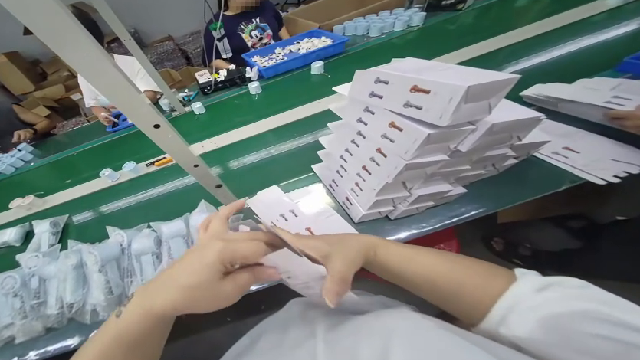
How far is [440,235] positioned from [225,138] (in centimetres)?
89.9

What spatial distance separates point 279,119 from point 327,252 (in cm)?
69.6

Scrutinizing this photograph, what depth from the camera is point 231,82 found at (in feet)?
3.467

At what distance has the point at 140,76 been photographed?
3.091 feet

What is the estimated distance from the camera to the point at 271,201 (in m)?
0.718

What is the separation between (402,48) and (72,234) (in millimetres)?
1945

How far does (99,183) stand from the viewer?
2.443 ft

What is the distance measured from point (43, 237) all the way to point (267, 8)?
5.825ft

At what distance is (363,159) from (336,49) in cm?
98.1

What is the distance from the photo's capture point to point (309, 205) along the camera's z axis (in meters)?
0.720

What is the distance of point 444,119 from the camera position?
396mm

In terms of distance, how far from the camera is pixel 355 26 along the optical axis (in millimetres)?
1310

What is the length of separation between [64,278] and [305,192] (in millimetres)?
725

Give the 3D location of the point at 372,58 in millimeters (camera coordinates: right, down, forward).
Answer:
(267, -870, 1422)

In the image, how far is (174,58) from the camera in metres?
2.326

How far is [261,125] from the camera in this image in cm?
88.2

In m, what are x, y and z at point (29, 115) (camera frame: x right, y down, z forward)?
(-1.743, -0.512, 0.914)

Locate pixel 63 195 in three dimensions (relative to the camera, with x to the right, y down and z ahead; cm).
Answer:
(-101.3, 10.8, 69.8)
